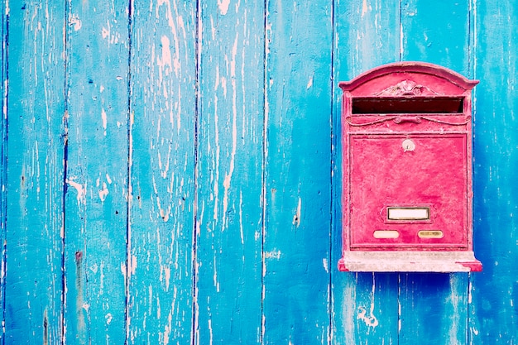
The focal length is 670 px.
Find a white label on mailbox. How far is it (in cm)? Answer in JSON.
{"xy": [408, 213], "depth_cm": 131.2}
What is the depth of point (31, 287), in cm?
149.5
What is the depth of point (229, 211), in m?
1.494
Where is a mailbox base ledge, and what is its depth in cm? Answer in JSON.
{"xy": [408, 262], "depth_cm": 130.9}
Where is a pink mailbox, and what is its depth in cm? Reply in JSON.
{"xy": [408, 170], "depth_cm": 131.4}
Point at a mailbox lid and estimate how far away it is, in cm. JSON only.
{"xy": [409, 81], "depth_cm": 132.0}
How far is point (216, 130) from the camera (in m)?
1.498
